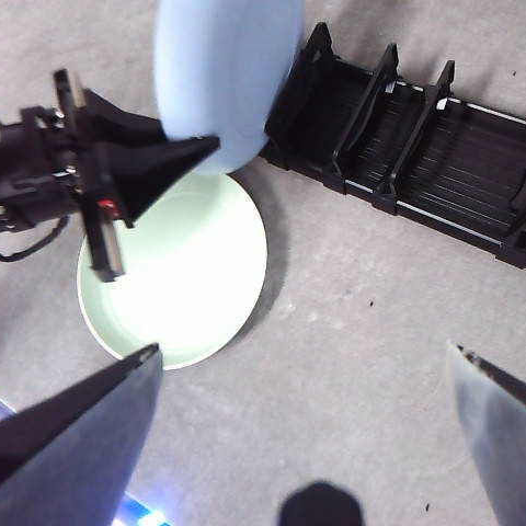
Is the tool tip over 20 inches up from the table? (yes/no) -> no
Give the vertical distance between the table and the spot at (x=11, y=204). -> 7.5 inches
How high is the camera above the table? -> 16.8 inches
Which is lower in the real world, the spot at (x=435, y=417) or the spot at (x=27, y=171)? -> the spot at (x=435, y=417)
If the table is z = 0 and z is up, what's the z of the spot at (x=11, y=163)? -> 7.9 inches
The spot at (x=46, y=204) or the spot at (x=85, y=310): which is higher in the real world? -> the spot at (x=46, y=204)
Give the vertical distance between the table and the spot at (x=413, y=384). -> 0.0 inches
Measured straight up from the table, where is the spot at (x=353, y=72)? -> 0.7 inches
